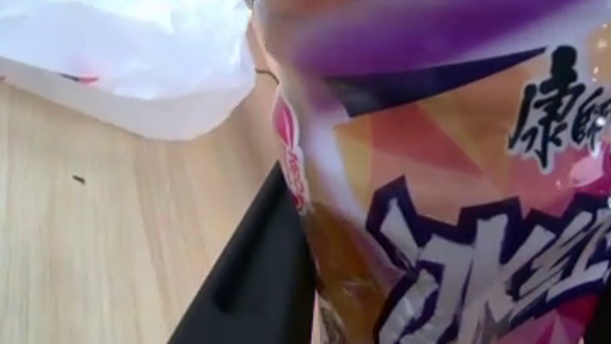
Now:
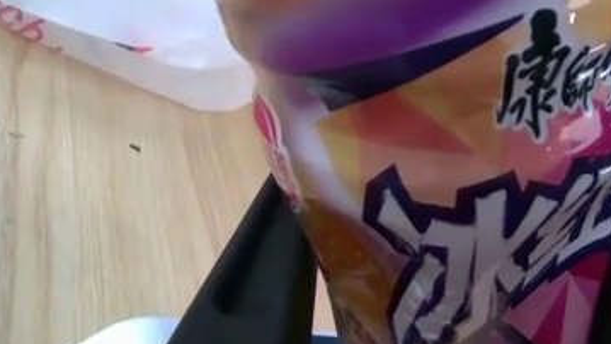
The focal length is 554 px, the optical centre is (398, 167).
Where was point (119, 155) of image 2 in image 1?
[60, 187]
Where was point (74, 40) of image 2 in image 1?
[15, 70]
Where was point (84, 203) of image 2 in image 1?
[14, 238]
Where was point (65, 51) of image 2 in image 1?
[8, 81]
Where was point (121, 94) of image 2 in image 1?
[68, 124]
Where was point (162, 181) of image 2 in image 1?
[105, 213]
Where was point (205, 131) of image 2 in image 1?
[158, 161]
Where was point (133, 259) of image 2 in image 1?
[65, 296]
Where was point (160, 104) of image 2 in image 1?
[111, 134]
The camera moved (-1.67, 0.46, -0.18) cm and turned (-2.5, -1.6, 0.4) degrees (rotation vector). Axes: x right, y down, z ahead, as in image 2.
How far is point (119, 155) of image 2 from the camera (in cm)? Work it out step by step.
In image 1: (60, 187)
Lens distortion: small
Without the rotation = (60, 187) rotated by (2.5, 1.6, -0.4) degrees = (81, 165)
Disparity in x = 81 - 119 = -38 px
Pixels from centre = 81 - 398 = -317 px
Depth = (focal length · move right - pixels from centre · move ahead) / disparity = (554 · (-1.67) - (-317) · (-0.18)) / (-38) = (-925.18 - 57.06) / (-38) = -982.24 / (-38) = 25.8 cm
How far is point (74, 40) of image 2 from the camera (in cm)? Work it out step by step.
In image 1: (15, 70)
Lens distortion: small
Without the rotation = (15, 70) rotated by (2.5, 1.6, -0.4) degrees = (34, 50)
Disparity in x = 34 - 74 = -40 px
Pixels from centre = 34 - 398 = -364 px
Depth = (focal length · move right - pixels from centre · move ahead) / disparity = (554 · (-1.67) - (-364) · (-0.18)) / (-40) = (-925.18 - 65.52) / (-40) = -990.7 / (-40) = 24.8 cm
